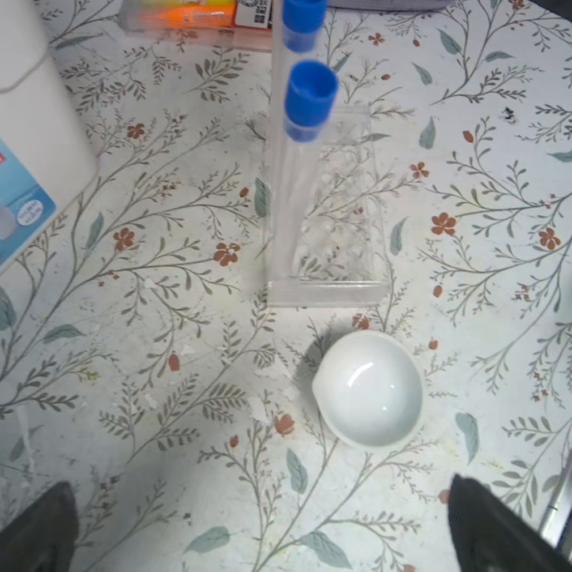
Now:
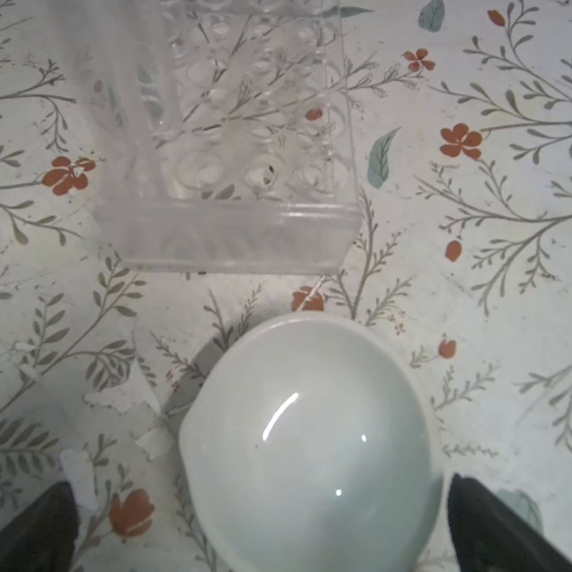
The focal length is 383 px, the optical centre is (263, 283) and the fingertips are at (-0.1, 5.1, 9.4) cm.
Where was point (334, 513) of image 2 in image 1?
[381, 417]
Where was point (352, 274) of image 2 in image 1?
[383, 306]
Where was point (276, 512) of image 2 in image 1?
[357, 417]
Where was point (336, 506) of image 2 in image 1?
[382, 415]
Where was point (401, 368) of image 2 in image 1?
[410, 356]
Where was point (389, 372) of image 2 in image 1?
[404, 358]
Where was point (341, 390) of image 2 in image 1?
[382, 366]
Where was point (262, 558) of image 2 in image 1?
[352, 436]
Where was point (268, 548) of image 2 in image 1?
[354, 432]
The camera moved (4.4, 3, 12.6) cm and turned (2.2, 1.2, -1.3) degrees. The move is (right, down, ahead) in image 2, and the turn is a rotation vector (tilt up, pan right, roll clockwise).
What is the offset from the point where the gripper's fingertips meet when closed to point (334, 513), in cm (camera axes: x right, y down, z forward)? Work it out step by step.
Same point in image 1: (381, 417)
Lens distortion: small, but non-square pixels can throw off triangulation
Depth ~ 10.5 cm
Right of the camera ~ 2.0 cm
Down from the camera ~ 5.9 cm
Offset = (right, down, depth) - fingertips = (2.0, 5.9, 10.5) - (-0.1, 5.1, 9.4) = (2.1, 0.8, 1.1) cm
Would the fingertips close on that exact spot? maybe
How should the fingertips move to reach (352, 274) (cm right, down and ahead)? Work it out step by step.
Same point in image 1: (383, 306)
Lens distortion: small
Without the rotation = (383, 306) rotated by (-2.2, -1.2, 1.3) degrees = (374, 323)
Shift in y = 323 - 274 = 49 px
Pixels from centre = 323 - 283 = 40 px
Depth = (focal length * move down - pixels from centre * move ahead) / shift = (383 * 3 - 40 * 12.6) / 49 = (1149 - 504) / 49 = 645 / 49 = 13.2 cm
Right of the camera = (x - centre x) * depth / focal length = (352 - 263) * 13.2 / 383 = 3.1 cm
Down from the camera = (y - centre y) * depth / focal length = (274 - 283) * 13.2 / 383 = -0.3 cm
Offset = (right, down, depth) - fingertips = (3.1, -0.3, 13.2) - (-0.1, 5.1, 9.4) = (3.2, -5.4, 3.8) cm
Would the fingertips close on that exact spot? no
